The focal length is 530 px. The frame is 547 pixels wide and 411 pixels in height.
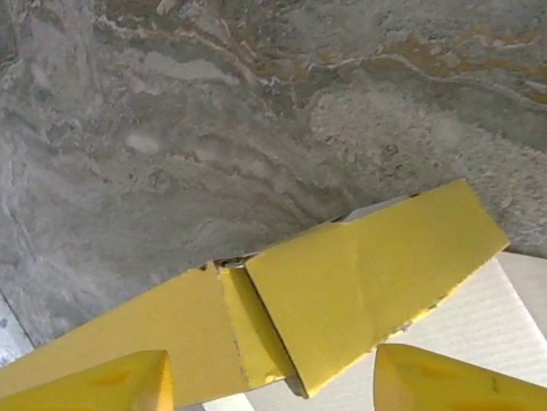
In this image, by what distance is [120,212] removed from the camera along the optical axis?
39.0cm

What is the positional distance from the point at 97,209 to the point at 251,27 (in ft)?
0.749

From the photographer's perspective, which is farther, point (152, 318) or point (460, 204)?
point (460, 204)

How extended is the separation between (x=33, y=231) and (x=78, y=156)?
16.0 centimetres

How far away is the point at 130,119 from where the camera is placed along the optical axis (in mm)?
332

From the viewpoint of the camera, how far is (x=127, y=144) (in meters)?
0.346

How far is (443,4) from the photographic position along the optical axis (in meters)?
0.184

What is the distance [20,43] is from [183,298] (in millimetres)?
326

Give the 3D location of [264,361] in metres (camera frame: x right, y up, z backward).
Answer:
(-0.002, -0.033, -0.115)

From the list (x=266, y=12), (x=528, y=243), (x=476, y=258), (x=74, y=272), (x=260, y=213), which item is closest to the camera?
(x=476, y=258)

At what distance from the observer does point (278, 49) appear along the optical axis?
23.7 centimetres

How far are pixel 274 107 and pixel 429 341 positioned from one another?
13.5cm

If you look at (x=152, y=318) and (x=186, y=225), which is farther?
(x=186, y=225)

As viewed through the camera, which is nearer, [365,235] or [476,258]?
[365,235]

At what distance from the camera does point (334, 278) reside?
0.129m

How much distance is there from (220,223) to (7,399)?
9.69 inches

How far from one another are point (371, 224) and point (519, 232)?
0.089 m

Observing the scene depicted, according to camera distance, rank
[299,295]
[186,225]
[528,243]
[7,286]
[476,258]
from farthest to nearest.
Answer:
[7,286], [186,225], [528,243], [476,258], [299,295]

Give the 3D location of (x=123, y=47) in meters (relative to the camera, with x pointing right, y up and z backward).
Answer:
(-0.089, 0.093, -0.305)

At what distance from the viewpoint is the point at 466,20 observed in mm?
182

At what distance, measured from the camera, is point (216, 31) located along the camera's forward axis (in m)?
0.255

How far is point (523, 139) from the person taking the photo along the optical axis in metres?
0.188

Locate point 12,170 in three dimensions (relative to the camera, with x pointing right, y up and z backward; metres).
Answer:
(-0.241, 0.032, -0.481)
